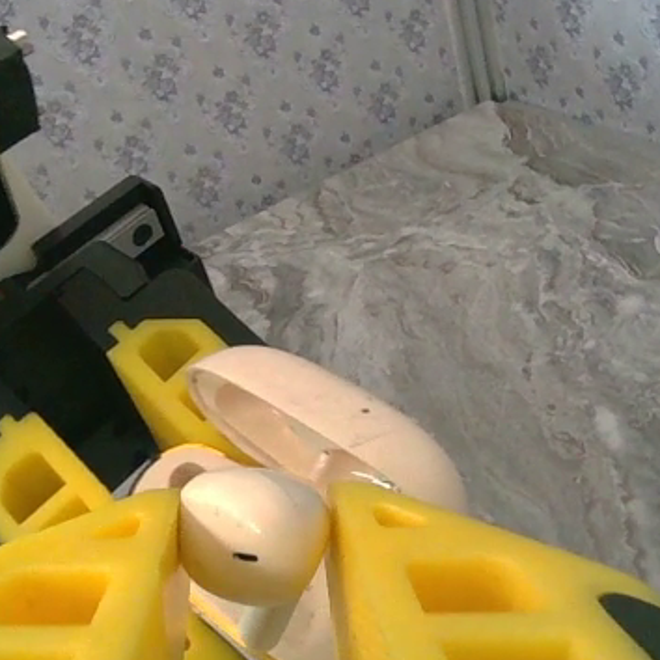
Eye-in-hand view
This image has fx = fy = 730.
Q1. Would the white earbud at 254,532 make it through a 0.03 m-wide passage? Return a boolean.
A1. True

